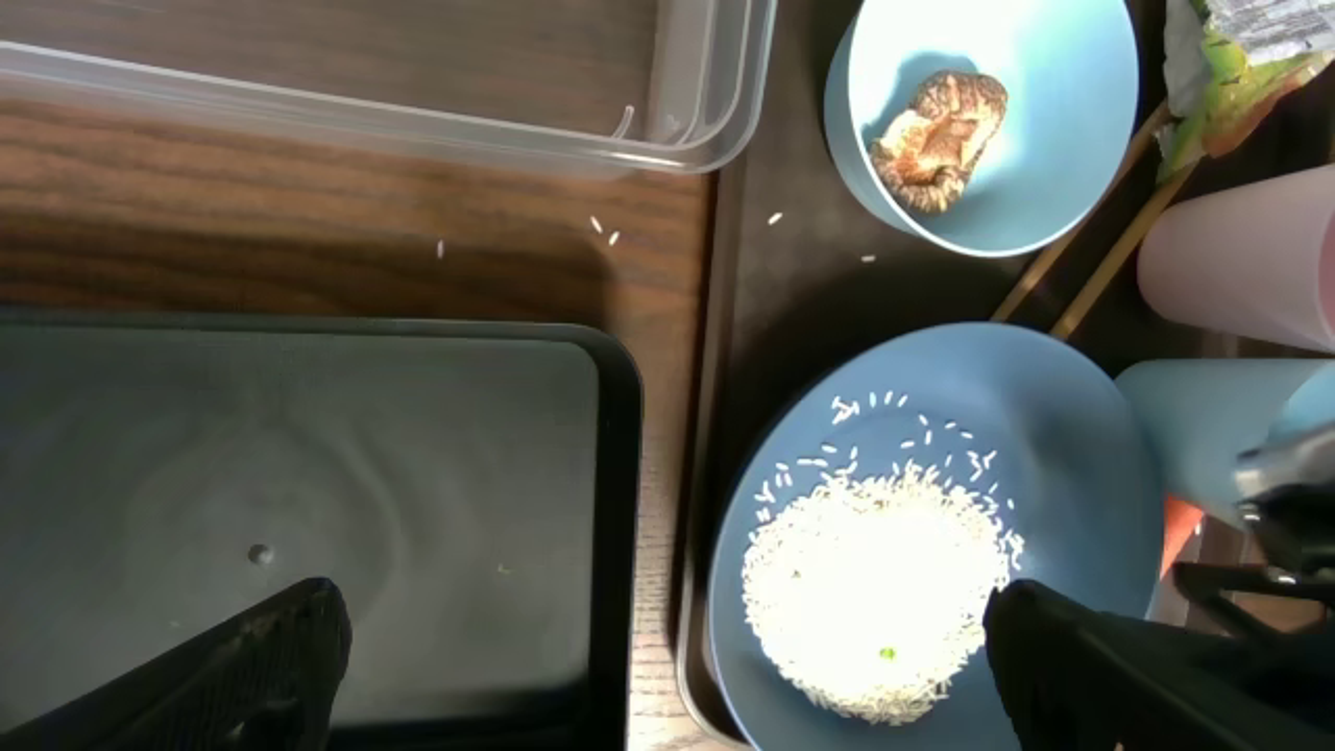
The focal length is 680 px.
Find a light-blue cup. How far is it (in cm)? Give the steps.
Pixel: (1217, 407)
Edges: (1225, 362), (1227, 523)
Apparent size = sqrt((1227 - 1225)^2 + (523 - 362)^2) = 161 px
Real size: about 6.4 cm
Distance from the camera = focal length * real size / apparent size = 680 * 6.4 / 161 = 27.0 cm
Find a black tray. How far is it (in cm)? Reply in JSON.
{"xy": [405, 449], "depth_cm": 25.7}
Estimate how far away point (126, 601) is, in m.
0.242
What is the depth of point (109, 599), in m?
0.241
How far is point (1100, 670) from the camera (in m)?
0.073
